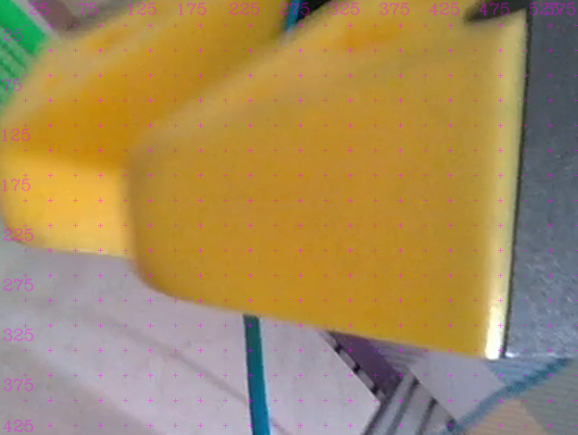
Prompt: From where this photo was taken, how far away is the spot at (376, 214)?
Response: 6.0 cm.

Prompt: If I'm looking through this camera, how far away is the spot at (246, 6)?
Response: 10.5 cm.

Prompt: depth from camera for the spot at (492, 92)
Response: 5.8 cm.

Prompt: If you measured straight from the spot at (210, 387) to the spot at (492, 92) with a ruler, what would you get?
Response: 52.4 cm.

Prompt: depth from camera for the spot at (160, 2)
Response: 10.9 cm.

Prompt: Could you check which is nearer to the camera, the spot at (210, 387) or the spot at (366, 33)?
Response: The spot at (366, 33).

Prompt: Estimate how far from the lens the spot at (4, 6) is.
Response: 53.1 cm.

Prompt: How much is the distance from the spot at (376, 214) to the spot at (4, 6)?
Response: 54.8 cm.

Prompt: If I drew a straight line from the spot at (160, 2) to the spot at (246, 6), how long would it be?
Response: 1.5 cm.

